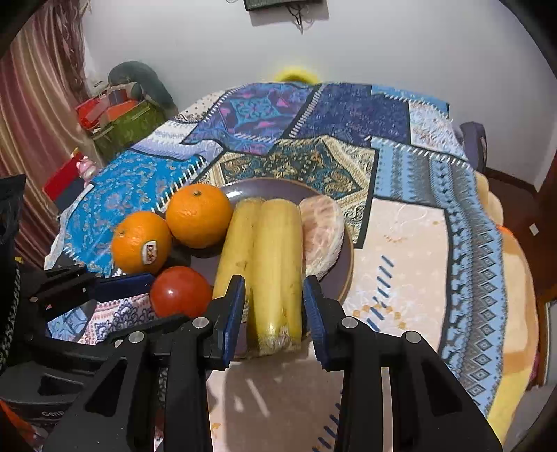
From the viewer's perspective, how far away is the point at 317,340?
76 mm

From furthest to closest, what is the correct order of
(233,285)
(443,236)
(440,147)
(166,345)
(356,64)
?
1. (356,64)
2. (440,147)
3. (443,236)
4. (233,285)
5. (166,345)

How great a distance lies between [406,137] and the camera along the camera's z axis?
0.913 ft

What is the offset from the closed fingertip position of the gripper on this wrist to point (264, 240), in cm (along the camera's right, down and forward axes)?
(-0.6, -2.9, 1.7)

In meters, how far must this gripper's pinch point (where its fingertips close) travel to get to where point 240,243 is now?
0.052

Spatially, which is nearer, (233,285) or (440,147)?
(233,285)

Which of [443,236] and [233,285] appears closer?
[233,285]

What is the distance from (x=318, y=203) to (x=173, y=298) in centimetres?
14.2

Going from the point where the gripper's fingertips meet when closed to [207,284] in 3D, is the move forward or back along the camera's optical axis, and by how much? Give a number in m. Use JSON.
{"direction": "forward", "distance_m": 0.022}

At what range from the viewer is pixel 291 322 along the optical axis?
0.111 m

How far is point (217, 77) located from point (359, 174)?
1272 millimetres

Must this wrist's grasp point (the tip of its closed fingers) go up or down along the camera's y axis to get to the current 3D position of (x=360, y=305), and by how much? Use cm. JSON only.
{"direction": "down", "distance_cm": 2.3}

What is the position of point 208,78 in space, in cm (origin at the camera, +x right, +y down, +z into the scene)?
(-40.0, -95.9, 106.8)

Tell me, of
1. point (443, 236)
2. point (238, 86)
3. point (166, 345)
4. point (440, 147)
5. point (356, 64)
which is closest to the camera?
point (166, 345)

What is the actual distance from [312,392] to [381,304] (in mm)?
86

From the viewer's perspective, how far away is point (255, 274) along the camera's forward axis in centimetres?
13.8

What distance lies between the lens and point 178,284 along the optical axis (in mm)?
137

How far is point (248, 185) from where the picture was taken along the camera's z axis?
24.9 centimetres

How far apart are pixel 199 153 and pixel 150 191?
0.098 m

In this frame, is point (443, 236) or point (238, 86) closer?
point (443, 236)

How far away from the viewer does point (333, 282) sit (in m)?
0.157

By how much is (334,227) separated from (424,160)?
226mm

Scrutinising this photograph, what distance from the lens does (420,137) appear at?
0.889 feet

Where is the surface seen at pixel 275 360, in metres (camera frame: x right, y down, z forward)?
(0.003, 0.096, 0.138)

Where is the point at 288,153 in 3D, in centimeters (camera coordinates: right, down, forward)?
(2.4, -11.3, 30.4)

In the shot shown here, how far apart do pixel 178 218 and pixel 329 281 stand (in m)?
0.138

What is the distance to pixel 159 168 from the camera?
329 millimetres
